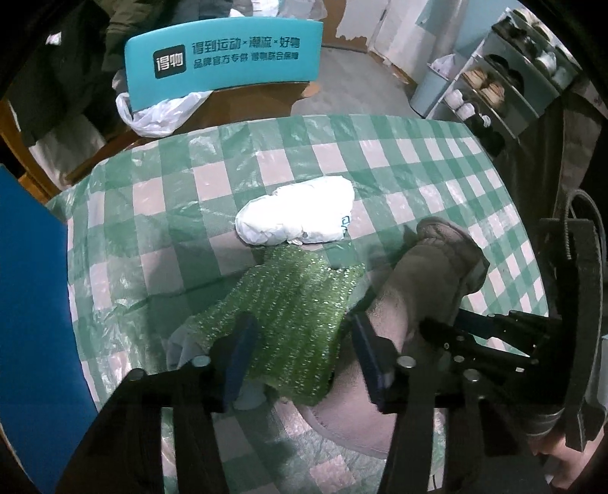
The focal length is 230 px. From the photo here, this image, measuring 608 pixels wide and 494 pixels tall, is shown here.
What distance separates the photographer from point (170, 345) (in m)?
0.133

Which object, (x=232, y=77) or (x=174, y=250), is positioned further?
(x=232, y=77)

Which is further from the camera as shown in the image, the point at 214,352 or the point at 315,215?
the point at 315,215

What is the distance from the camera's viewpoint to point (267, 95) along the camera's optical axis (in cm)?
37.6

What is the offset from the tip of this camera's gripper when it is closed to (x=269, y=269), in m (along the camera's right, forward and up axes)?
(-0.022, 0.020, 0.026)

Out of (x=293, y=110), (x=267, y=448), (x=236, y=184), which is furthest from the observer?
(x=293, y=110)

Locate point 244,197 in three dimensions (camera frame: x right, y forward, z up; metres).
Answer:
(-0.050, 0.190, 0.050)

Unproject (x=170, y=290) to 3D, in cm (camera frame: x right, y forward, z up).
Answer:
(-9.6, 15.0, -2.5)

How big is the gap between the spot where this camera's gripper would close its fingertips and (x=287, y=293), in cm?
1.6

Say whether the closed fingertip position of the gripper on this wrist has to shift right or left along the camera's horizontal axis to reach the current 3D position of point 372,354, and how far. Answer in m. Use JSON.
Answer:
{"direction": "right", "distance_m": 0.027}

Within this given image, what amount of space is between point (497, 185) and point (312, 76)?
39.4 centimetres

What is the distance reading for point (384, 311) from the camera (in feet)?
0.513

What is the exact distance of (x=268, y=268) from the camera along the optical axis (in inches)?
6.02

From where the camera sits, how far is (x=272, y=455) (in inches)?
4.99

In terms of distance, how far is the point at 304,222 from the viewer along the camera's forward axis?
0.164 metres

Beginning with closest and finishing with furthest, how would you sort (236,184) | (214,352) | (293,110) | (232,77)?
(214,352) → (236,184) → (232,77) → (293,110)

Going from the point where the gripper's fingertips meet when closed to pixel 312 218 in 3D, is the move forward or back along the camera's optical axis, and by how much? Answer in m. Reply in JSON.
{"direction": "forward", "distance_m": 0.036}

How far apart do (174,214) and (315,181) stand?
11.7 centimetres

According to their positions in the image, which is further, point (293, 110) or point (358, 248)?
point (293, 110)

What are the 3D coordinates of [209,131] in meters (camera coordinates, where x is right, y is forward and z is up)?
(-0.088, 0.187, 0.119)

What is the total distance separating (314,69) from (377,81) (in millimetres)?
1032

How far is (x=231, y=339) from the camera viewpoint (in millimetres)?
89

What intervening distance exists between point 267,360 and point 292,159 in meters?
0.179

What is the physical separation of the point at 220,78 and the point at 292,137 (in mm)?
224

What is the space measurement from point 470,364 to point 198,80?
0.466 metres

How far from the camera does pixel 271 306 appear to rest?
0.410 feet

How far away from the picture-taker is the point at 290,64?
12.38 inches
